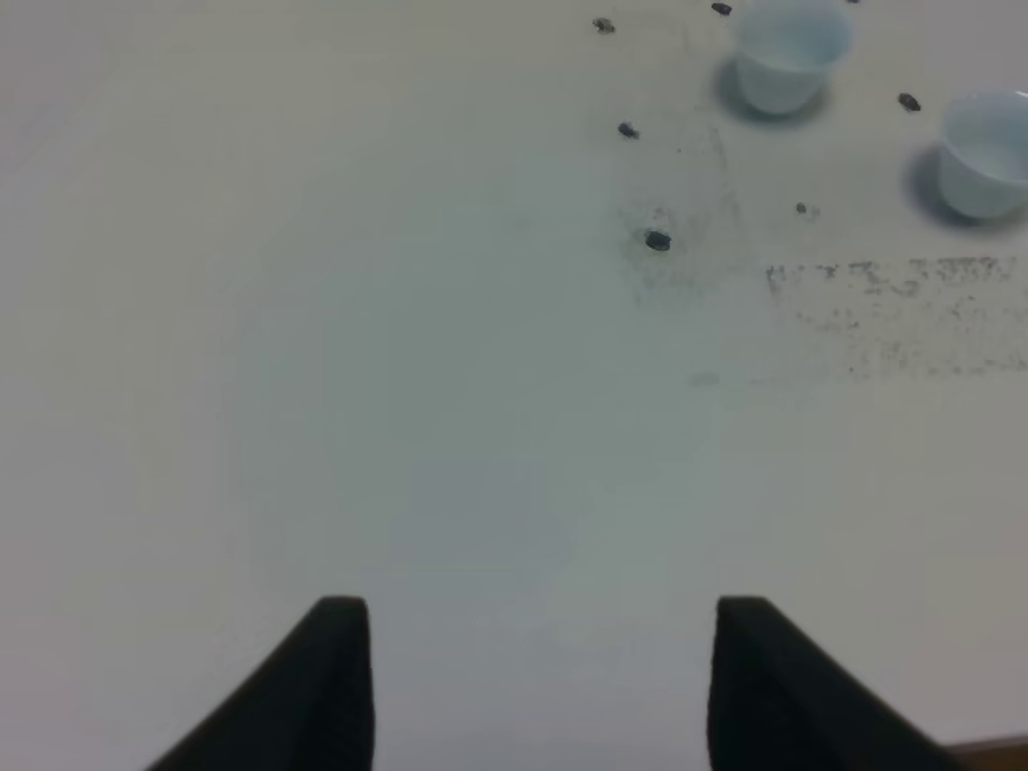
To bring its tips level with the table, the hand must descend 21 centimeters.
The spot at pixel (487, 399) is 0 centimeters above the table.
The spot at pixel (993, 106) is 3 centimeters above the table.
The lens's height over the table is 33 centimeters.
